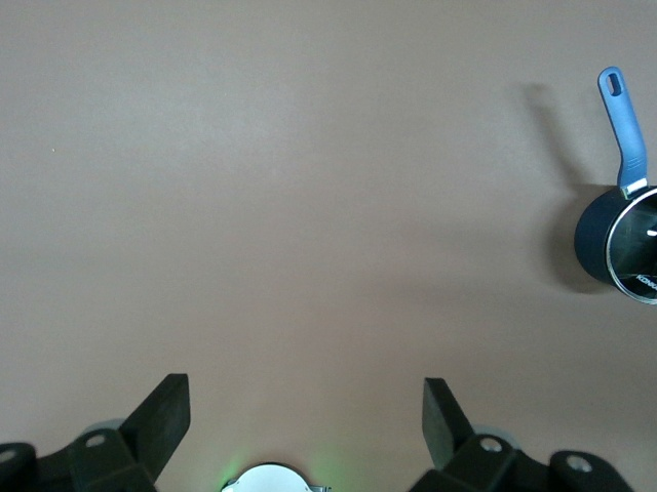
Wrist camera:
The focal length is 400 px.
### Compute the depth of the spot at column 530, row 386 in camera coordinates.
It's roughly 0.688 metres from the lens.

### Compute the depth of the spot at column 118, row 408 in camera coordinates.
It's roughly 0.706 metres from the lens.

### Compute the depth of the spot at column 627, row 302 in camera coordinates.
It's roughly 0.657 metres from the lens.

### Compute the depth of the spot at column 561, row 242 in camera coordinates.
It's roughly 0.639 metres from the lens.

